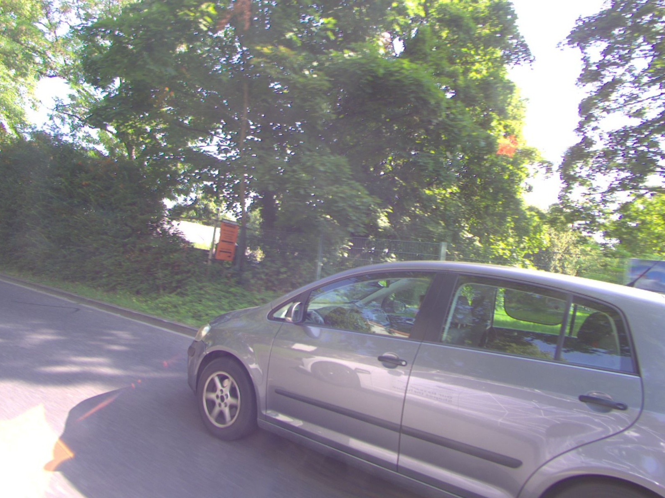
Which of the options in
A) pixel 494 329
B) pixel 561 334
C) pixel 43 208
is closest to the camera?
pixel 494 329

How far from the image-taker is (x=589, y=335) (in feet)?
10.7

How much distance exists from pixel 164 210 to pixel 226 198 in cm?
183

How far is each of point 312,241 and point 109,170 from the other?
229 inches

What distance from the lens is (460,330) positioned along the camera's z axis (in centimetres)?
271

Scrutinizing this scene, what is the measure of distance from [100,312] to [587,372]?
330 inches

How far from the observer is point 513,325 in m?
2.55

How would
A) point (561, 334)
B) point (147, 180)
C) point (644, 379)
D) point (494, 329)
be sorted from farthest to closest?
point (147, 180)
point (561, 334)
point (644, 379)
point (494, 329)

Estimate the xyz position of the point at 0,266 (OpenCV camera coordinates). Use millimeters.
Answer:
(-9687, 488, 11915)

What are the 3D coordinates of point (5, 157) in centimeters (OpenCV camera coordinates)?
(-914, -247, 1149)

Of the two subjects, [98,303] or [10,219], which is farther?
[10,219]

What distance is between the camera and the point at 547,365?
3372 mm

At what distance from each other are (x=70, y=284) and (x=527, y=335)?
1081 centimetres

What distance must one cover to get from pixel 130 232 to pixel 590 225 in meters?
14.6

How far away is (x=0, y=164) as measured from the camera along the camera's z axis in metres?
11.8

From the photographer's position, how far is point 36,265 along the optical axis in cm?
1111

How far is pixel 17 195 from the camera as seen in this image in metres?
11.7

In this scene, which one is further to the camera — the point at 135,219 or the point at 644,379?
the point at 135,219

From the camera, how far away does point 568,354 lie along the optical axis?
3310 millimetres

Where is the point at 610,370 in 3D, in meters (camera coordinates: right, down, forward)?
(2.08, 0.88, 3.06)

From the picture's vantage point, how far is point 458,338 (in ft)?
8.91

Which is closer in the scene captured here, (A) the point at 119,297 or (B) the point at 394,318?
(B) the point at 394,318

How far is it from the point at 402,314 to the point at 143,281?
7.31 metres
